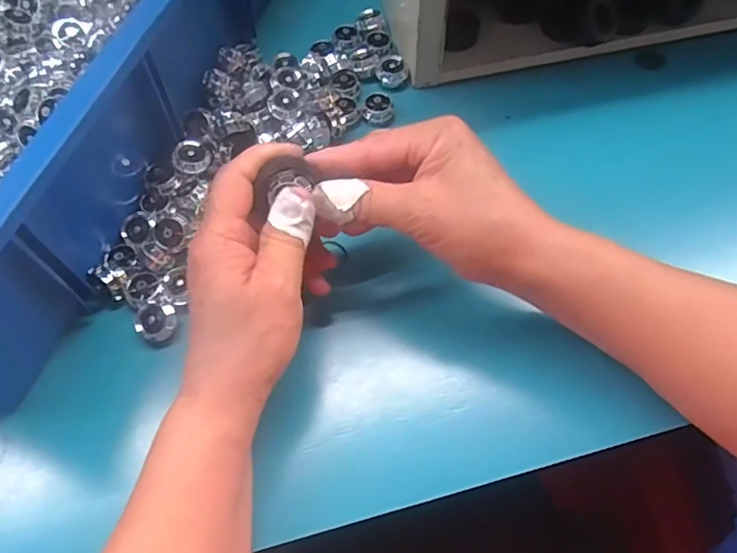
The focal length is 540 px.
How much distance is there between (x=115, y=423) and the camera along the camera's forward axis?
0.32 meters

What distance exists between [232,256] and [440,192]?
0.11 meters

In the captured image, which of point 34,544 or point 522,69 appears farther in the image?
point 522,69

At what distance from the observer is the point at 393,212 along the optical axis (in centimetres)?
27.0

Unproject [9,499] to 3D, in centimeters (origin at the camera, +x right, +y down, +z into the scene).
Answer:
(-19.8, 12.3, 29.3)

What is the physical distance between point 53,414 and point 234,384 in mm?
143

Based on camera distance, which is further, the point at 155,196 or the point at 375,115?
the point at 375,115

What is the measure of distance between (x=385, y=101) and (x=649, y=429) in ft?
0.94

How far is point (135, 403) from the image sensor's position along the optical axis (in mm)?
332

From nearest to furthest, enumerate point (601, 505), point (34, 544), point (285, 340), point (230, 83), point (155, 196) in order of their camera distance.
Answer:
point (285, 340)
point (34, 544)
point (155, 196)
point (230, 83)
point (601, 505)

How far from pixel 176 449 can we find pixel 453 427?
151 mm

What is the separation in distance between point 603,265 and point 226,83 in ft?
0.99

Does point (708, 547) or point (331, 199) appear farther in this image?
point (708, 547)

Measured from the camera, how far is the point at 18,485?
29.8 centimetres

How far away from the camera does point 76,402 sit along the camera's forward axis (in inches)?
12.62

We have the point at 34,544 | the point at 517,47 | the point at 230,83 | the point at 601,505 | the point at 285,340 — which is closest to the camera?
the point at 285,340

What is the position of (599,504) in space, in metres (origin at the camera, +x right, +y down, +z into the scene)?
(0.248, 0.244, 0.587)

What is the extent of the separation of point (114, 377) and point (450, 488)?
0.21 m

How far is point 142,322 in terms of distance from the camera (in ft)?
1.06

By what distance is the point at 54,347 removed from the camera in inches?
12.71

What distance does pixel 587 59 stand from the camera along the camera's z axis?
45.5cm

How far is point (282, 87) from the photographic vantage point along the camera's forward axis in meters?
0.41

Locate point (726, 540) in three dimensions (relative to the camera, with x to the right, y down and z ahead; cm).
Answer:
(31.8, 23.4, 48.8)
